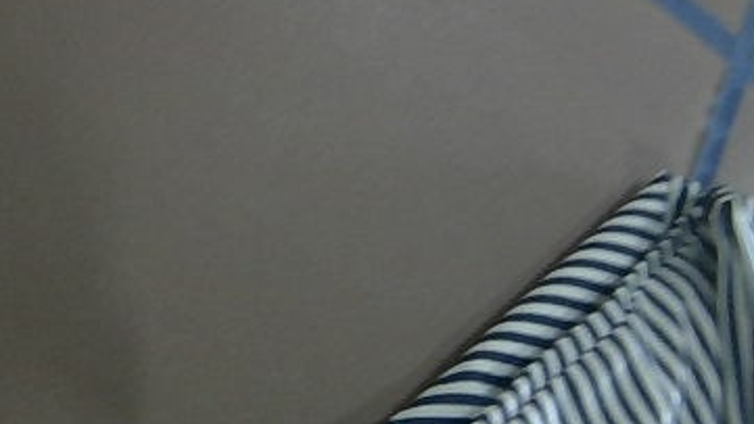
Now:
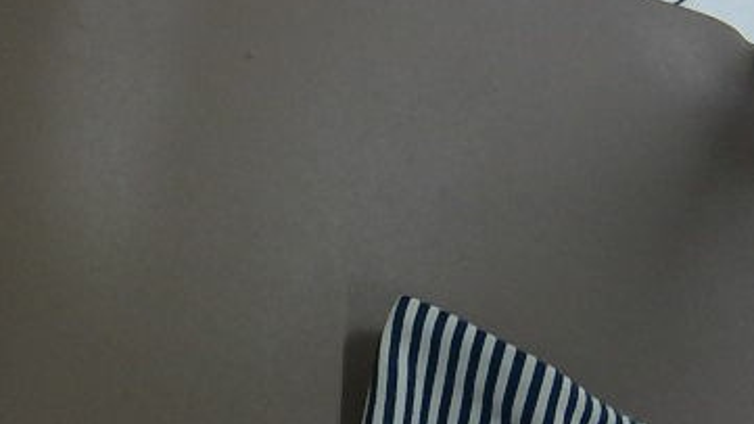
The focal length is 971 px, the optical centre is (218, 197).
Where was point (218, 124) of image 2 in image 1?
out of view
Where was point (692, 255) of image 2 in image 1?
out of view
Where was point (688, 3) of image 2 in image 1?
out of view
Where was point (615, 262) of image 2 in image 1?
out of view
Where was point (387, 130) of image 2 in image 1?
out of view
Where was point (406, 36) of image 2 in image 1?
out of view
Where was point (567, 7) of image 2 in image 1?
out of view
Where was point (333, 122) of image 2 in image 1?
out of view
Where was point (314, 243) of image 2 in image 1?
out of view
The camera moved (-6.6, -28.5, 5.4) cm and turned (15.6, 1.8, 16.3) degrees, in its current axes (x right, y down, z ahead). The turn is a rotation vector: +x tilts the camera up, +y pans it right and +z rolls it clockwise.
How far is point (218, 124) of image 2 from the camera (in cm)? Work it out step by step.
Same point in image 1: out of view, so can't triangulate
Depth by eye ≈ 33.2 cm
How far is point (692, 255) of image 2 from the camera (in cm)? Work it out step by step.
Same point in image 1: out of view, so can't triangulate
Depth by eye ≈ 38.6 cm
